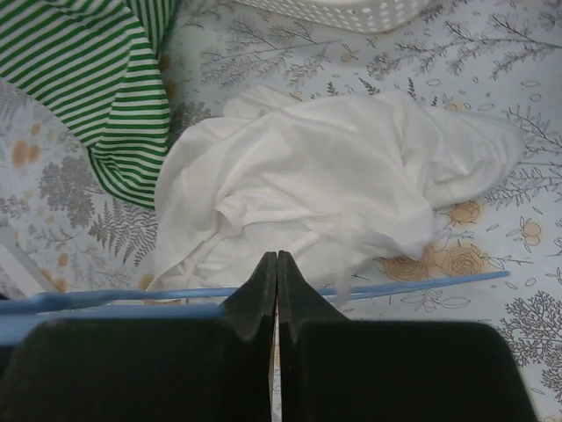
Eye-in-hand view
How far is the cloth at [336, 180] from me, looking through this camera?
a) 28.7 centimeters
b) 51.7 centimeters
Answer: a) 28.7 centimeters
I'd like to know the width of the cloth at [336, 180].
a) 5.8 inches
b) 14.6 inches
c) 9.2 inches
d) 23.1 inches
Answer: a) 5.8 inches
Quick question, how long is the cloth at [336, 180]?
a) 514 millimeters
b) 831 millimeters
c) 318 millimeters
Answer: c) 318 millimeters
